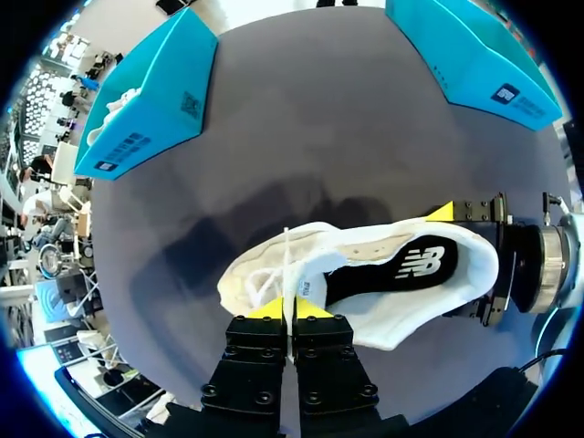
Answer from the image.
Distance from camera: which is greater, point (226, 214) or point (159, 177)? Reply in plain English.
Comparing how far point (226, 214) and point (159, 177) are from the camera, the farther is point (159, 177).
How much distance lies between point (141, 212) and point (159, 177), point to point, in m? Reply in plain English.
The distance separating point (141, 212) and point (159, 177) is roughly 0.086 metres.
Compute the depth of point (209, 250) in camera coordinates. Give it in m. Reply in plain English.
From the viewpoint of this photo, point (209, 250) is 0.266 metres away.
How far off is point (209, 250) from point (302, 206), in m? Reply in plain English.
The real-world distance between point (302, 206) and point (209, 250) is approximately 0.151 metres.
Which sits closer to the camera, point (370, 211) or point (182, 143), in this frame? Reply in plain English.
Comparing how far point (370, 211) and point (182, 143) are from the camera, the nearer is point (370, 211).
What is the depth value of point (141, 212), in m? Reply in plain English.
The estimated depth of point (141, 212) from the camera is 0.311 metres.
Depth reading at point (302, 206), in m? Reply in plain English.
Point (302, 206) has a depth from the camera of 0.234 metres.
